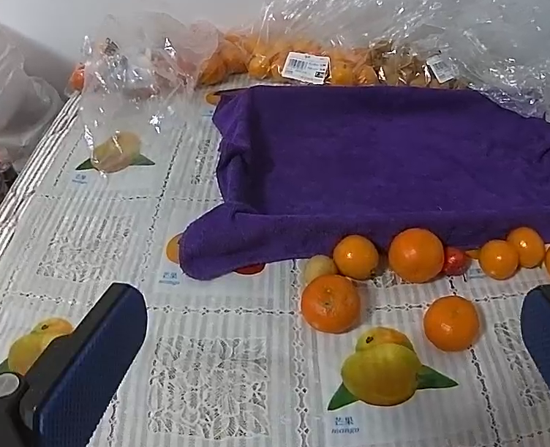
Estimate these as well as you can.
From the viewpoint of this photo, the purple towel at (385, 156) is 44 centimeters away.
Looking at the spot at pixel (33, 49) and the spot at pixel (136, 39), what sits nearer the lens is the spot at pixel (136, 39).
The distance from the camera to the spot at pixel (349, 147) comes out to 46 centimeters.
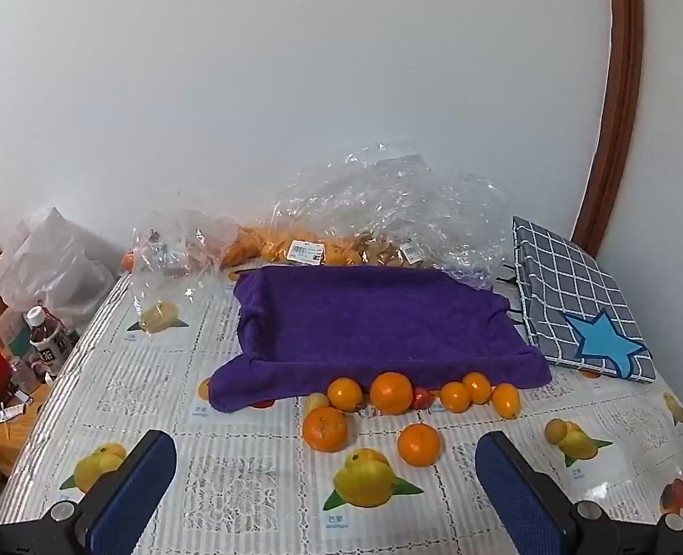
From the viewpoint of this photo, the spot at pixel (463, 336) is 45 centimeters away.
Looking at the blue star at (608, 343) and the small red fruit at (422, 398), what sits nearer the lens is the small red fruit.
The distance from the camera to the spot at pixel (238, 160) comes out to 61 centimeters.
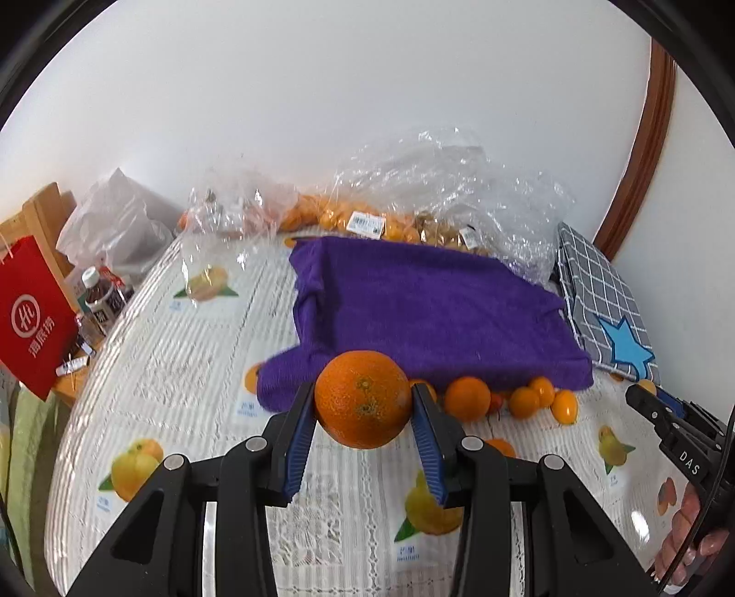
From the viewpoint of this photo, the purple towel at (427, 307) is 34 centimeters away.
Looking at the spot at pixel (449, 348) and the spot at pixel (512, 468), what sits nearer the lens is the spot at pixel (512, 468).
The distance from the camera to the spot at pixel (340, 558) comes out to 14 centimeters.
